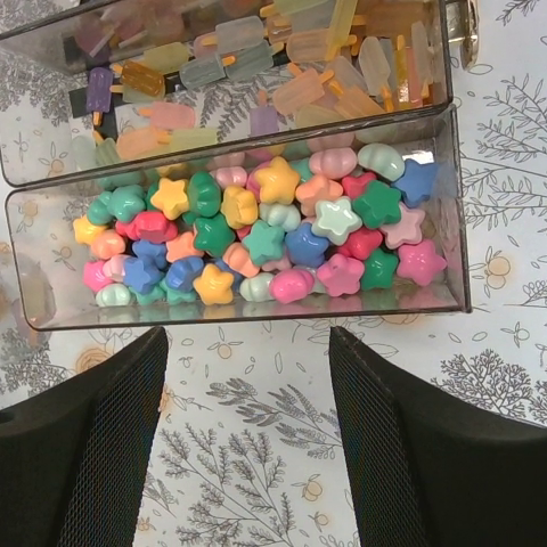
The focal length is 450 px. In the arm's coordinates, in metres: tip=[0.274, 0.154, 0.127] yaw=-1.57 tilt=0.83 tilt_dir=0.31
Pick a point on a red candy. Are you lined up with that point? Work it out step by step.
Red candy: at (366, 239)
Where the gripper would land if it went straight down: (290, 309)
Gap right in the picture ~ 0.031 m
Gap up in the picture ~ 0.032 m
Picture right, in the arm's axes = (cos(yaw), sin(yaw)) = (cos(-1.57), sin(-1.57)) = (0.001, -1.000)
Picture up, in the arm's axes = (-sin(yaw), cos(yaw)) = (1.000, 0.001)
Move = gap right * picture right + gap up * picture up = 0.031 * (0.001, -1.000) + 0.032 * (1.000, 0.001) = (0.032, -0.031) m
Target = tip + move = (0.274, 0.154) + (0.032, -0.031) = (0.306, 0.123) m
Length of the move = sqrt(0.032**2 + (-0.031)**2) = 0.045 m
Lined up (within 0.02 m)? 0.045 >= 0.02, so no
